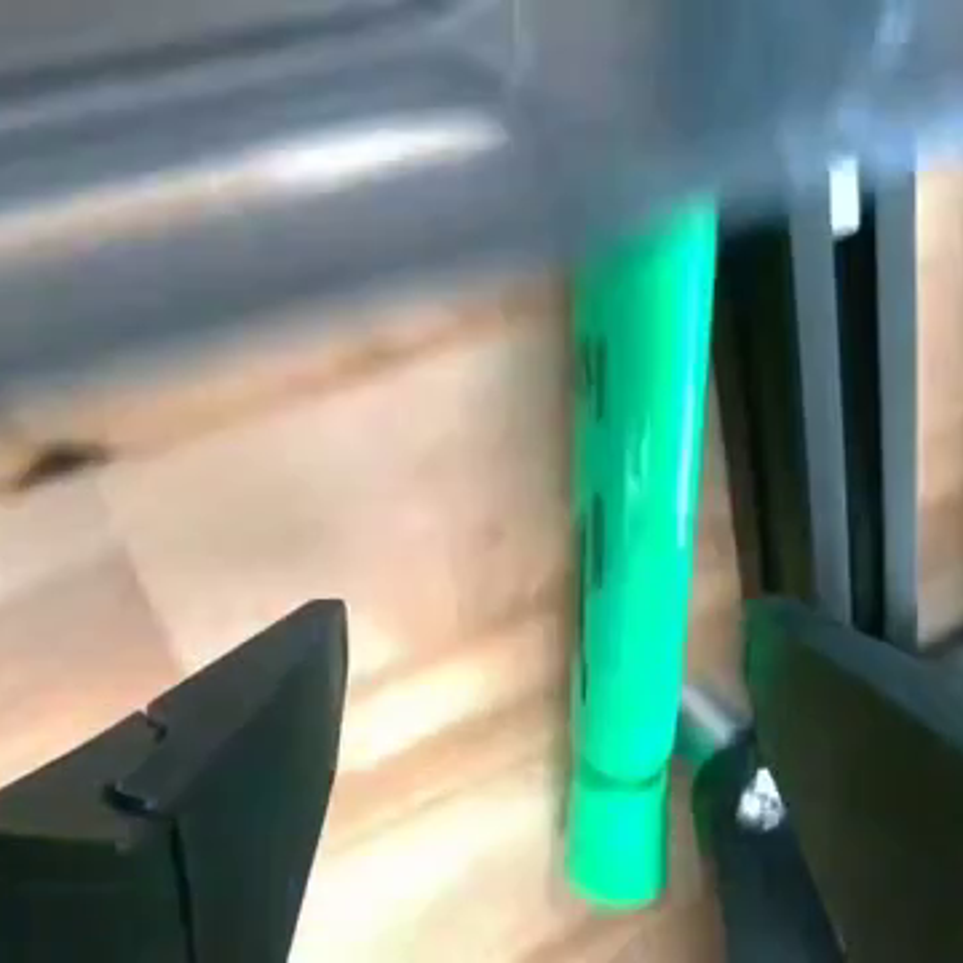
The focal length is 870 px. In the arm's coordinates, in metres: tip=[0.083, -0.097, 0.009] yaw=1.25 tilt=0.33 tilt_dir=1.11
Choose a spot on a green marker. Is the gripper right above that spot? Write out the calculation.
Green marker: pixel (632, 536)
Spot straight below the gripper: (490, 541)
Gap right in the image ≈ 0.015 m
Gap up in the image ≈ 0.005 m
Image right, in the arm's axes = (cos(yaw), sin(yaw)) = (cos(1.25), sin(1.25)) = (0.315, 0.949)
Image up, in the arm's axes = (-sin(yaw), cos(yaw)) = (-0.949, 0.315)
Move = gap right · image right + gap up · image up = 0.015 · (0.315, 0.949) + 0.005 · (-0.949, 0.315) = (0.000, 0.016) m
Target = tip + move = (0.083, -0.097) + (0.000, 0.016) = (0.083, -0.081) m
Distance to move = √(0.000² + 0.016²) = 0.016 m
Lined up (within 0.02 m)? 0.016 < 0.02, so yes
